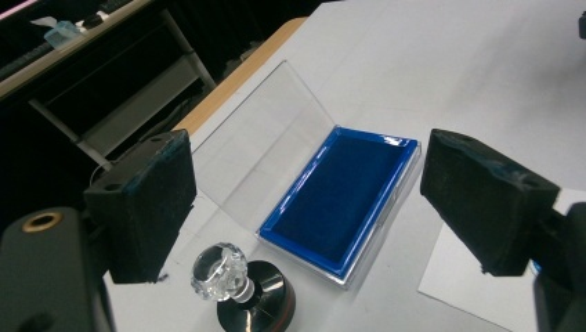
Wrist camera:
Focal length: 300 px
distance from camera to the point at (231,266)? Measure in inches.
Roughly 6.8 in.
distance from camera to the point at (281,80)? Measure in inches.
Roughly 10.7 in.
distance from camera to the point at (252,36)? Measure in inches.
Roughly 86.6 in.
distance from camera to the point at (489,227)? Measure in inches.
Roughly 3.0 in.
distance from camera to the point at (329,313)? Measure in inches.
Roughly 7.9 in.
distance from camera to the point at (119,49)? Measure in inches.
Roughly 58.4 in.
